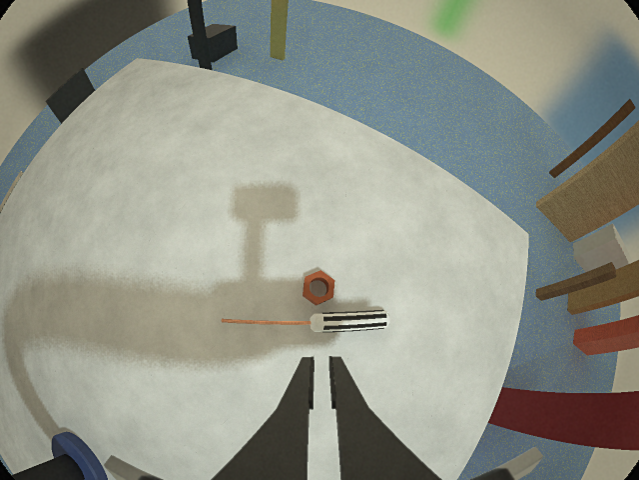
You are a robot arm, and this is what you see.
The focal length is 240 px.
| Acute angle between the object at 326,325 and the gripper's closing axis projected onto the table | 0° |
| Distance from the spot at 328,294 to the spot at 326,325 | 3 cm |
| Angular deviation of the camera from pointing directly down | 22° |
